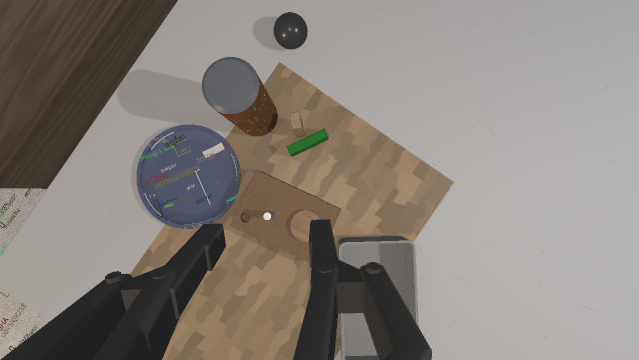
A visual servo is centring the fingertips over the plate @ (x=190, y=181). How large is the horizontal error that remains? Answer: 151 mm
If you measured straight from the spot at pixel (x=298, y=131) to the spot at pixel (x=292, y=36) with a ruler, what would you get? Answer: 116 mm
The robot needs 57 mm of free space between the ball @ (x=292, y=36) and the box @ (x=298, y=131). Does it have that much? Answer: yes
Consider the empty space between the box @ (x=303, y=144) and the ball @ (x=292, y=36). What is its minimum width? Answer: 109 mm
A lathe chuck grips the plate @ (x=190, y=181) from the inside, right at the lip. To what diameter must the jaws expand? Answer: 123 mm
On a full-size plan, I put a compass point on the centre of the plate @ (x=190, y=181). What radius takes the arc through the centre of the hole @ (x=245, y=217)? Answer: 93 mm
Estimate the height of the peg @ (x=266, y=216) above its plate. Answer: 29 mm
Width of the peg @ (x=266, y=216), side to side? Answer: 9 mm
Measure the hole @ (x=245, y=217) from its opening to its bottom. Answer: 9 mm
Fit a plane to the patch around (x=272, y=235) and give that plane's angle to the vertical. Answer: 90 degrees
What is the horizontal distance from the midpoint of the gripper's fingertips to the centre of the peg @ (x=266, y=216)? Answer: 38 mm
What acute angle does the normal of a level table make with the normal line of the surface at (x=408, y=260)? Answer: 87 degrees
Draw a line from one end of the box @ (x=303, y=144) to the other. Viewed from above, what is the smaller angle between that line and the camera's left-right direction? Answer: 25 degrees
